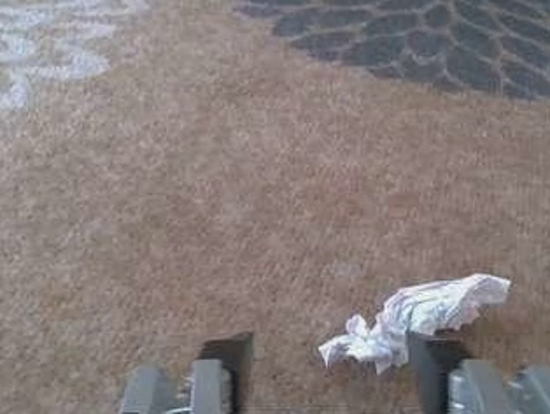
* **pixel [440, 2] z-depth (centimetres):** 52.7
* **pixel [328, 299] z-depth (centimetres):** 27.5
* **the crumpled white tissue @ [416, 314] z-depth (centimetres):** 25.1
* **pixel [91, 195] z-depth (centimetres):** 32.1
